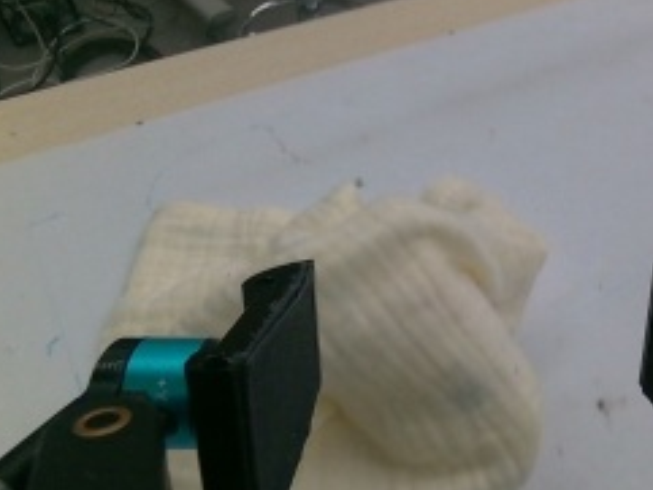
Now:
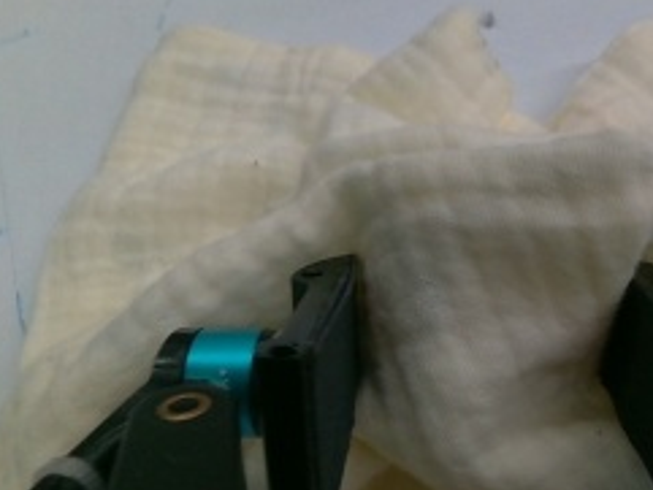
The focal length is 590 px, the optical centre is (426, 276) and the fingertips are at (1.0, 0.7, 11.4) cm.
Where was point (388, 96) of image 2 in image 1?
[308, 227]
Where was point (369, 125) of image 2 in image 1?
[299, 236]
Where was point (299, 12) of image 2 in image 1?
[241, 188]
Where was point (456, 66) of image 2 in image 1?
[342, 213]
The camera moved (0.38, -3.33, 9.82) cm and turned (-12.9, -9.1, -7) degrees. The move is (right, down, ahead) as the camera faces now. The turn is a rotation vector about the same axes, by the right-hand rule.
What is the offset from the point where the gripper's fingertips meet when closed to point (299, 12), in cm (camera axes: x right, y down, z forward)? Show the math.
Same point in image 1: (241, 188)
Lens distortion: small
With the camera's turn undone = (241, 188) rotated by (12.9, 9.1, 7) degrees = (352, 34)
Disparity in x = 352 - 299 = 53 px
Pixels from centre = 352 - 426 = -74 px
Depth = (focal length × move right - pixels from centre × move ahead) / disparity = (590 × 0.38 - (-74) × 9.82) / 53 = (224.2 - (-726.68)) / 53 = 950.88 / 53 = 17.9 cm
Right of the camera = (x - centre x) × depth / focal length = (299 - 426) × 17.9 / 590 = -3.9 cm
Down from the camera = (y - centre y) × depth / focal length = (12 - 276) × 17.9 / 590 = -8.0 cm
From the fingertips = (right, down, depth) - fingertips = (-3.9, -8.0, 17.9) - (1.0, 0.7, 11.4) = (-4.9, -8.7, 6.5) cm
Would closing now pinch that exact spot? no
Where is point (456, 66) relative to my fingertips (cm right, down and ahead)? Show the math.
Same point in image 1: (342, 213)
Lens distortion: small
With the camera's turn undone = (342, 213) rotated by (12.9, 9.1, 7) degrees = (452, 70)
Disparity in x = 452 - 456 = -4 px, too small to triangulate
Estimated depth ≈ 15.1 cm
Right of the camera = (x - centre x) × depth / focal length = (456 - 426) × 15.1 / 590 = 0.8 cm
Down from the camera = (y - centre y) × depth / focal length = (66 - 276) × 15.1 / 590 = -5.4 cm
From the fingertips = (right, down, depth) - fingertips = (0.8, -5.4, 15.1) - (1.0, 0.7, 11.4) = (-0.2, -6.1, 3.7) cm
Would closing now pinch that exact spot? no
